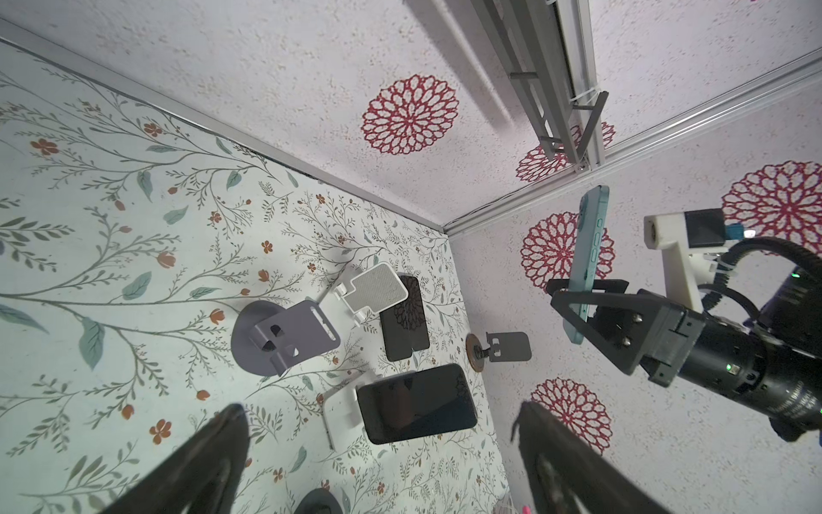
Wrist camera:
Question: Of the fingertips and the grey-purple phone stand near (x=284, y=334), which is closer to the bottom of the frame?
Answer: The fingertips are nearer the bottom of the frame than the grey-purple phone stand near (x=284, y=334).

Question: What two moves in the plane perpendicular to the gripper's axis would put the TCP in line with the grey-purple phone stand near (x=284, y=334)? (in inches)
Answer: It's 4.1 in left and 4.7 in down.

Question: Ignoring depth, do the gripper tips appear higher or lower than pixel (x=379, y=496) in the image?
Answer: The gripper tips are higher in the image.

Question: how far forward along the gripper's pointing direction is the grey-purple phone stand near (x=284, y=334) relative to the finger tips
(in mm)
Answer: About 176 mm, forward only.

